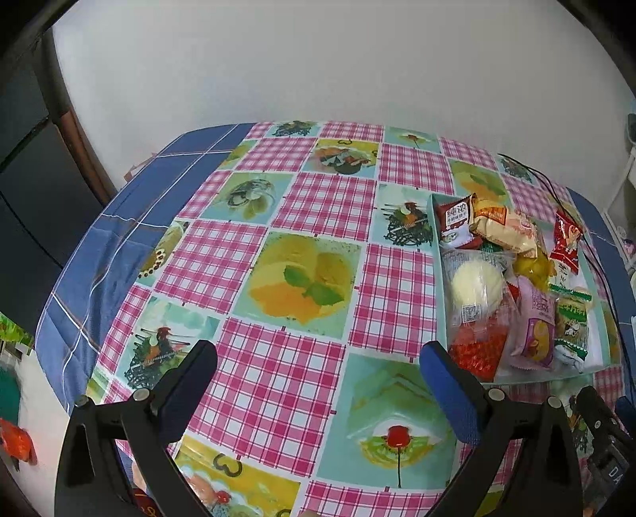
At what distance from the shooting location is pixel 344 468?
0.477 feet

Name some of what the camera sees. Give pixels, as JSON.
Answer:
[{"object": "tray", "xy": [435, 222]}]

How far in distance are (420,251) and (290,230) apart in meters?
0.156

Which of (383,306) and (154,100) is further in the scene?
(154,100)

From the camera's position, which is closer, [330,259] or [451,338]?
[451,338]

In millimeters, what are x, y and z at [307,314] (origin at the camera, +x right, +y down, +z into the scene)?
(-9, 40, 231)

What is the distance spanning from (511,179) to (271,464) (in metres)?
0.565

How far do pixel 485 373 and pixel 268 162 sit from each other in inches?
16.88

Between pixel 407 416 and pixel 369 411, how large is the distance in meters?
0.033

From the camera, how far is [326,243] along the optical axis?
27.9cm

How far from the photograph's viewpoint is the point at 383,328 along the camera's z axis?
21.8 centimetres

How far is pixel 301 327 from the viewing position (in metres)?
0.224

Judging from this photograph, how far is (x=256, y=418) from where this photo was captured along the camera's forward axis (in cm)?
17.5

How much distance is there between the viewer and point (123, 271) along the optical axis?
28.1 centimetres

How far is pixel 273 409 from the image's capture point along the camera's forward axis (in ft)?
0.590

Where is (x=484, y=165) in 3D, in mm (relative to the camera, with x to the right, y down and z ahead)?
(326, -210, 358)

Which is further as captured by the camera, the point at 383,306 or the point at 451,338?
the point at 383,306

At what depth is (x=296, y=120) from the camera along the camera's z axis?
1.611 feet
